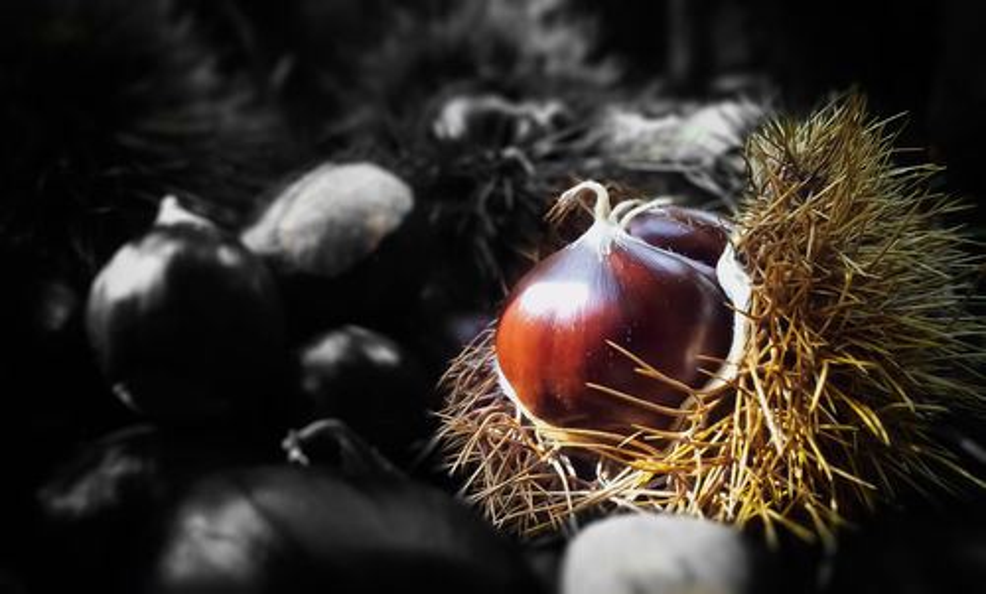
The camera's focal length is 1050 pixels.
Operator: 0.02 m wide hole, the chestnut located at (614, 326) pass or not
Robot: No
